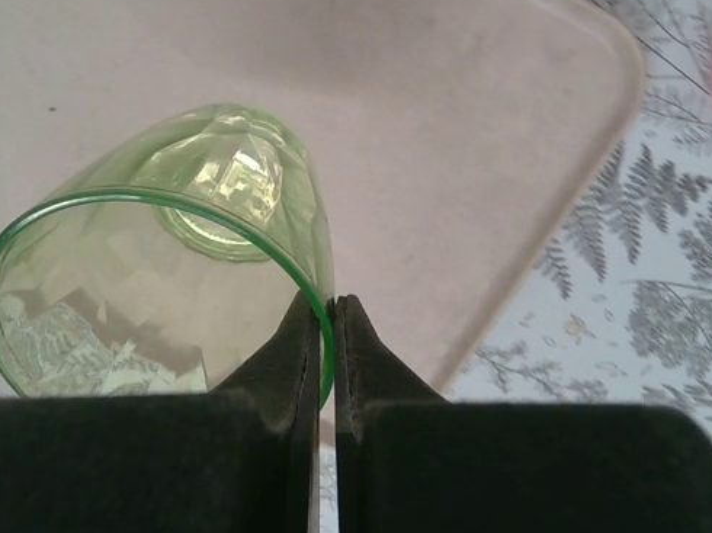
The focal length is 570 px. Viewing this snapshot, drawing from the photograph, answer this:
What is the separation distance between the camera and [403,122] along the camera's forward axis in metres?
0.271

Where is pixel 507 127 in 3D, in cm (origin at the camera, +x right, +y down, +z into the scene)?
(7.2, -6.6, 26.9)

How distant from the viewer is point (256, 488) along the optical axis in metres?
0.044

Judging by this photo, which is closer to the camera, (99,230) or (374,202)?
(99,230)

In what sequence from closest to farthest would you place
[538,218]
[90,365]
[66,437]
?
[66,437]
[90,365]
[538,218]

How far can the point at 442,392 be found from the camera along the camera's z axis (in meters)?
0.331

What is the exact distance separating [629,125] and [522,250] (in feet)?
0.253

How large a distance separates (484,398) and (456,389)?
0.056 feet

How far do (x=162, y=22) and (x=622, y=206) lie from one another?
24.0cm

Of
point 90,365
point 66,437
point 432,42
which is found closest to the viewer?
point 66,437

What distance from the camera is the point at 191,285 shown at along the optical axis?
0.604ft

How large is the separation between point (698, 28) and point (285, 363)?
10.00 inches

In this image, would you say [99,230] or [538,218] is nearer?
[99,230]

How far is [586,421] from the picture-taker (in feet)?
0.115

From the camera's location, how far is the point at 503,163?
27.6 cm

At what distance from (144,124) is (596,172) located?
0.725ft

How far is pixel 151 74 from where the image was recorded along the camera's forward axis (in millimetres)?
269

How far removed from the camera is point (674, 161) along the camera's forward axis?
0.898 ft

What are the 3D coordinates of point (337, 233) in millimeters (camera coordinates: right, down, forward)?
(-10, -18, 297)

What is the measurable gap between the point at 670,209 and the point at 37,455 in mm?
308

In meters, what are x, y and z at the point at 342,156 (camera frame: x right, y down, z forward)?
(-0.007, -0.055, 0.280)

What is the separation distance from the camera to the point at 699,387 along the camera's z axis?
1.065ft

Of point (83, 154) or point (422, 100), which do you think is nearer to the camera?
point (422, 100)
